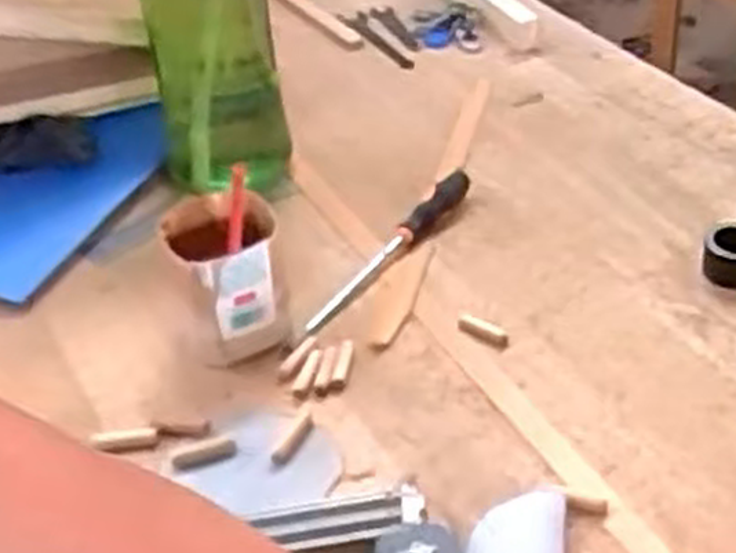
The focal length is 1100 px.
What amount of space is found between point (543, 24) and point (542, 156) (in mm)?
252

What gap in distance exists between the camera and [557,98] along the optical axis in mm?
1053

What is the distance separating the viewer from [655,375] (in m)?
0.766

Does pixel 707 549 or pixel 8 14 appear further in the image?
pixel 8 14

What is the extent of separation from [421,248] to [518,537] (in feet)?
0.956

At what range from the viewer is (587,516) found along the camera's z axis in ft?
2.201

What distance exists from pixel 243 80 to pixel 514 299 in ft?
1.079

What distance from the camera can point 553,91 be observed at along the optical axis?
1.065m

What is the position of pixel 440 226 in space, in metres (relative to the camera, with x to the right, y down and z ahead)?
(0.060, -0.041, 0.904)

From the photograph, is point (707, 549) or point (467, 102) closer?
point (707, 549)

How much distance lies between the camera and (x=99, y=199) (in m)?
0.956

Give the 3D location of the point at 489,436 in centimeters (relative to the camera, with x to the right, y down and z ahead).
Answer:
(8.1, 10.3, 73.2)

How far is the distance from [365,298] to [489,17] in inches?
17.45

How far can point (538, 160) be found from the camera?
970 millimetres

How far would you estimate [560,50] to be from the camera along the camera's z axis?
112.9cm

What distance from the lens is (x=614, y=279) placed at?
2.765 feet

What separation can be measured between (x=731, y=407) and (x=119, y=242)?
50.9 centimetres

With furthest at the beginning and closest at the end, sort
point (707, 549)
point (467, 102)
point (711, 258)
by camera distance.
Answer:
point (467, 102) → point (711, 258) → point (707, 549)

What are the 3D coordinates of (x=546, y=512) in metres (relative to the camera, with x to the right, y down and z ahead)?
(0.108, 0.139, 0.671)

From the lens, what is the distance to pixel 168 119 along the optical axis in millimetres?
987

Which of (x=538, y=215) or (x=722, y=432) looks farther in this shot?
(x=538, y=215)

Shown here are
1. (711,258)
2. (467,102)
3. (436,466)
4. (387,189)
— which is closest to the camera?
(436,466)

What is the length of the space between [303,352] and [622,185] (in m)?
0.326
